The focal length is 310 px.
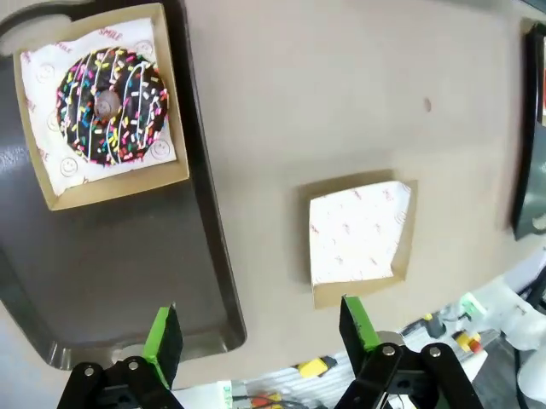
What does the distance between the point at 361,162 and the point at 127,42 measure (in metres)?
0.254

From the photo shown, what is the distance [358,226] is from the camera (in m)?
0.351

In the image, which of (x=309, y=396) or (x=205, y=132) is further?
(x=309, y=396)

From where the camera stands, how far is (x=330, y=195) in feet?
1.054

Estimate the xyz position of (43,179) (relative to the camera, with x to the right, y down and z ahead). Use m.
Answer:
(-0.194, -0.025, 0.209)

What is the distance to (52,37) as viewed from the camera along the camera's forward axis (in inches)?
6.82

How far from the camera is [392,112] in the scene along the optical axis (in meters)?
0.303

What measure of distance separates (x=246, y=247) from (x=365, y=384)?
25.1 centimetres

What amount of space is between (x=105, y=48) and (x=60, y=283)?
9.99 inches

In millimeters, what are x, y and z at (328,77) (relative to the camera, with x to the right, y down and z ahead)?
(54, -126, 273)

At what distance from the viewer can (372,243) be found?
0.366 meters

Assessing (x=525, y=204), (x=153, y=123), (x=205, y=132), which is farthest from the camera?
(x=525, y=204)

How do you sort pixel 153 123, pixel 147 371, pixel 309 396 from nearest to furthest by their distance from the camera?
1. pixel 147 371
2. pixel 153 123
3. pixel 309 396

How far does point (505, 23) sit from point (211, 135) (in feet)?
1.439

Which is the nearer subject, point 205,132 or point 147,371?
point 147,371

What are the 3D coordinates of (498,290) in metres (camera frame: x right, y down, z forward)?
(0.621, 0.223, 0.666)

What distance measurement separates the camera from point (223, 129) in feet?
0.883

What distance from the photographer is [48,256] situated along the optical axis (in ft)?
0.881

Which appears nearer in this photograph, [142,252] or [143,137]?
[143,137]

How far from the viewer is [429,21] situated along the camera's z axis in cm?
27.0

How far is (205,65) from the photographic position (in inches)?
9.53

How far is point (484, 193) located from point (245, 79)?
383mm

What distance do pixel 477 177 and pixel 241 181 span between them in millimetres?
335
